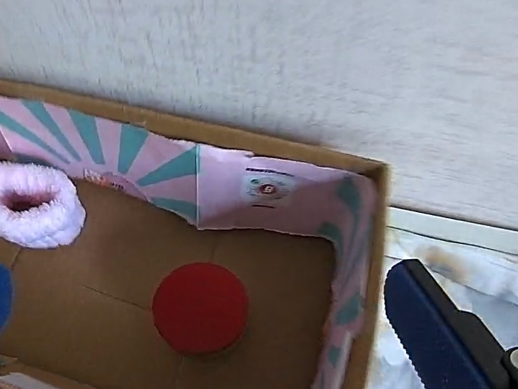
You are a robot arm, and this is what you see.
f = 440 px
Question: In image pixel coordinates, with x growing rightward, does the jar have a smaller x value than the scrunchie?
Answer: no

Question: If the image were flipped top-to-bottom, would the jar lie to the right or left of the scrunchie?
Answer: right

